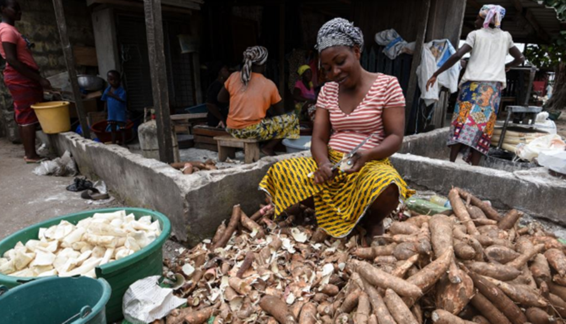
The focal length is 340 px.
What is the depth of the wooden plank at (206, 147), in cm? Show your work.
Opposite edges: (194, 146), (217, 147)
Real size ≈ 39.2 cm
Apparent size = √((217 - 194)² + (147 - 146)²) = 23 px
Depth = focal length · real size / apparent size = 340 · 39.2 / 23 = 579.5 cm
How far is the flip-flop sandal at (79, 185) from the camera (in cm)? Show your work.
Opposite edges: (66, 187), (92, 187)
Real size ≈ 32.4 cm
Apparent size = 92 - 66 = 26 px
Depth = focal length · real size / apparent size = 340 · 32.4 / 26 = 423.7 cm
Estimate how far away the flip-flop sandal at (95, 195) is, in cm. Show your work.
Opposite edges: (81, 192), (110, 196)
Real size ≈ 33.0 cm
Apparent size = √((110 - 81)² + (196 - 192)²) = 29 px
Depth = focal length · real size / apparent size = 340 · 33.0 / 29 = 386.9 cm
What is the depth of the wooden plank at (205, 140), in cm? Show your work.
Opposite edges: (193, 139), (215, 141)
Real size ≈ 37.3 cm
Apparent size = √((215 - 193)² + (141 - 139)²) = 22 px
Depth = focal length · real size / apparent size = 340 · 37.3 / 22 = 576.5 cm
